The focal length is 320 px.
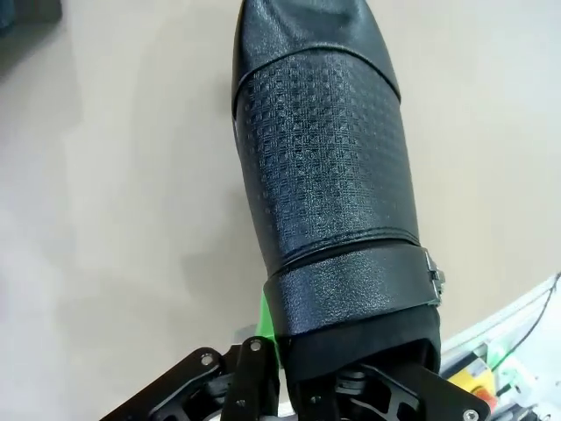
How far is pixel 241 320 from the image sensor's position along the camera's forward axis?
22.4 cm

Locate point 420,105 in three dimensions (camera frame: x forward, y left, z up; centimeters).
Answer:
(19.7, -9.3, 7.6)

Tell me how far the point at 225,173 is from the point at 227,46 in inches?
3.16

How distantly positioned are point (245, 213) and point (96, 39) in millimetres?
157

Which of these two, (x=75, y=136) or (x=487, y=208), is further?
(x=487, y=208)

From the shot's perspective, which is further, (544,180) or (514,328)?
(514,328)

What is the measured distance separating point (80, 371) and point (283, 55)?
297 mm

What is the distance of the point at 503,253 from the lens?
0.24 meters

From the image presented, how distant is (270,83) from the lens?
0.11 m

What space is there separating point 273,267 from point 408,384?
0.191ft

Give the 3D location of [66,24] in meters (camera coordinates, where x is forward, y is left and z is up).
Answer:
(0.153, 0.151, 0.133)

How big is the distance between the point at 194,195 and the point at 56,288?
142 mm

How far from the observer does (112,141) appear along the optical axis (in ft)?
0.59

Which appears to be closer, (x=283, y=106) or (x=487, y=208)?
(x=283, y=106)

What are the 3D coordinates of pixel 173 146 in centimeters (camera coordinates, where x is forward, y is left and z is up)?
(18.7, 6.9, 4.3)

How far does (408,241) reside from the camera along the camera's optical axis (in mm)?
106

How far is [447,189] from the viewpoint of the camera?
0.705 feet

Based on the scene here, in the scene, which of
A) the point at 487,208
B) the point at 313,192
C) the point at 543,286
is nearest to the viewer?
the point at 313,192

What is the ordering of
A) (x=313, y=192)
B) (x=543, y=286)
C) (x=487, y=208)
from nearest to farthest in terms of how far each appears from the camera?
(x=313, y=192) → (x=487, y=208) → (x=543, y=286)

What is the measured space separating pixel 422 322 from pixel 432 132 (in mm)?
156

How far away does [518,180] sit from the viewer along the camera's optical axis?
22.1 centimetres

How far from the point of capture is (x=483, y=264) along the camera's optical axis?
0.24m

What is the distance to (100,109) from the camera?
6.87 inches
